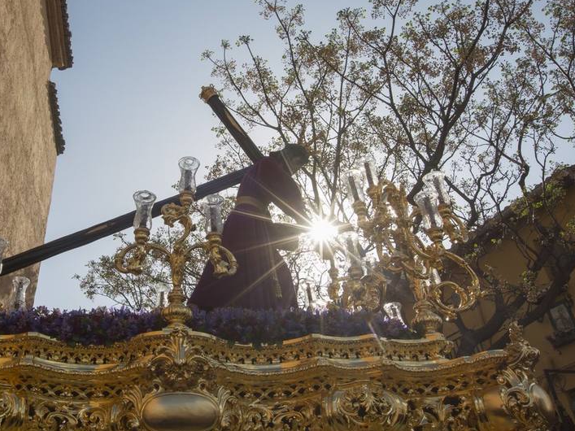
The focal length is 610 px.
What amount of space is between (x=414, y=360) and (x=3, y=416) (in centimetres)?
228

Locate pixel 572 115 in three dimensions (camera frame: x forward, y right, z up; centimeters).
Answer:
(1295, 556, 203)

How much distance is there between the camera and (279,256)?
5.10 metres

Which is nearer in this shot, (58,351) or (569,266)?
(58,351)

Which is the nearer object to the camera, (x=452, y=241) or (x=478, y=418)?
(x=478, y=418)

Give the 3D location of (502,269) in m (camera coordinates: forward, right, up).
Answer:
(22.41, 7.21, -1.80)

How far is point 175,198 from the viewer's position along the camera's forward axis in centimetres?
600

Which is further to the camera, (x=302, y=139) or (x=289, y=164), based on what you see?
(x=302, y=139)

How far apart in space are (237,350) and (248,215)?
1.84 m

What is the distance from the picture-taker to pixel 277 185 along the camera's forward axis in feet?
18.0

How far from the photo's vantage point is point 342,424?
128 inches

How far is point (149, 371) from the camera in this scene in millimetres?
3085

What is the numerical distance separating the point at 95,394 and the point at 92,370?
13 cm

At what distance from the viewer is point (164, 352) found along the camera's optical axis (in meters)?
3.11

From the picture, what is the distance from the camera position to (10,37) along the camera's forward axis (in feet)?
35.2

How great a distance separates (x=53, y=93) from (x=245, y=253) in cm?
1219

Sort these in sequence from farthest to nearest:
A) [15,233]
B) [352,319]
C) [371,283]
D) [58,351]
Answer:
[15,233] > [371,283] > [352,319] > [58,351]

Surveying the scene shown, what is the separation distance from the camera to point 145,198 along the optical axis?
3832 mm

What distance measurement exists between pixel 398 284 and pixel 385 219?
6.15 meters

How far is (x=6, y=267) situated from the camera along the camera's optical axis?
554 cm

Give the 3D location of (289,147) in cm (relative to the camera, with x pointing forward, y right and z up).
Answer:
(584, 0, 65)

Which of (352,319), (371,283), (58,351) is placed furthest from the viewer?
(371,283)

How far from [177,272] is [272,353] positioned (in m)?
0.71
